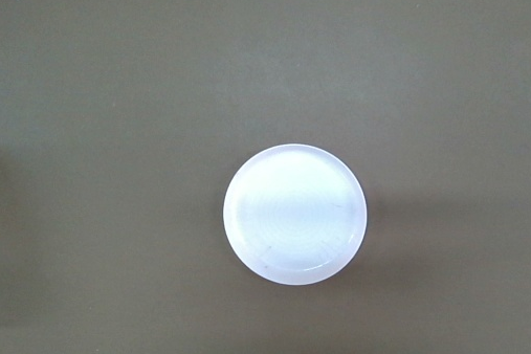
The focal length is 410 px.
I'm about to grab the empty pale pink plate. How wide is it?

about 18.4 centimeters

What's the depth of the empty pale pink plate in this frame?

about 53.1 centimeters

